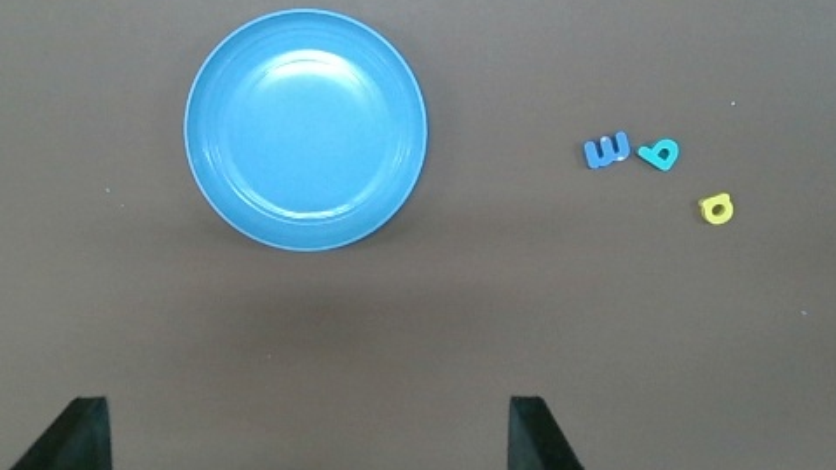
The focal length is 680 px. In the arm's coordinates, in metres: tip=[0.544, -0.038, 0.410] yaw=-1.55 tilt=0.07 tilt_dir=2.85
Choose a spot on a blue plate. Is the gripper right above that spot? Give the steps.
Blue plate: pixel (304, 105)
Where the gripper would land: (353, 154)
Error right in the picture ≈ -0.040 m
Error up in the picture ≈ 0.042 m
Picture right, in the arm's axes = (cos(yaw), sin(yaw)) = (cos(-1.55), sin(-1.55)) = (0.021, -1.000)
Picture up, in the arm's axes = (-sin(yaw), cos(yaw)) = (1.000, 0.021)
Move = error right × picture right + error up × picture up = -0.040 × (0.021, -1.000) + 0.042 × (1.000, 0.021) = (0.041, 0.041) m
Goal = tip + move = (0.544, -0.038) + (0.041, 0.041) = (0.585, 0.003) m
Distance to move = √(0.041² + 0.041²) = 0.058 m
Lined up (within 0.02 m)? 0.058 ≥ 0.02, so no
